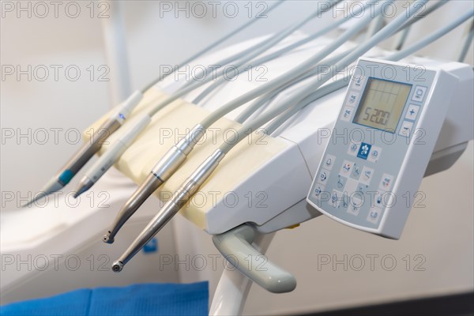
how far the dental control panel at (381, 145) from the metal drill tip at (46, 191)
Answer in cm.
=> Approx. 39.2 centimetres
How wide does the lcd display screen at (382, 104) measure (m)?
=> Approx. 0.039 metres
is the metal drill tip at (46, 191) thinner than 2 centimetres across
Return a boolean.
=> True
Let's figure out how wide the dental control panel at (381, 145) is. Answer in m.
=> Approx. 0.084 metres
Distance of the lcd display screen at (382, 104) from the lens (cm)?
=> Approx. 62.4 centimetres
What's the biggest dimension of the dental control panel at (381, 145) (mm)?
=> Approx. 146 millimetres
